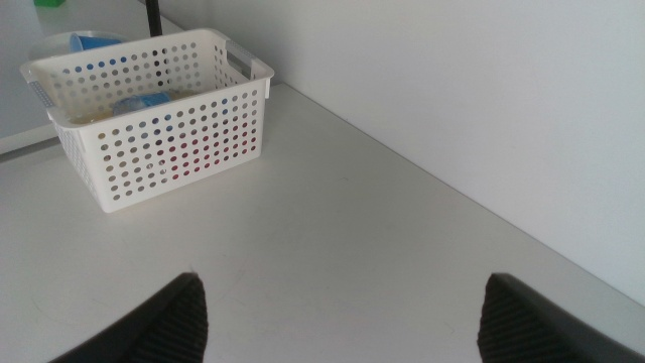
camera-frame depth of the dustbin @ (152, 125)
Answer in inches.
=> About 21.1 in.
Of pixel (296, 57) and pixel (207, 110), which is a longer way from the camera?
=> Pixel (296, 57).
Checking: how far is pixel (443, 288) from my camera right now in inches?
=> About 21.5 in.
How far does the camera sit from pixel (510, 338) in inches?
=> About 4.0 in.
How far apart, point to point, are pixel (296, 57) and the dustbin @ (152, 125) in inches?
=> About 14.6 in.
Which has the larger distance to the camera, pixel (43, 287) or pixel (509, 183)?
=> Pixel (509, 183).
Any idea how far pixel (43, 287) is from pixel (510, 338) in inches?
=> About 20.5 in.
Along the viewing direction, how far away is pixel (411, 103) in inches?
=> About 26.9 in.
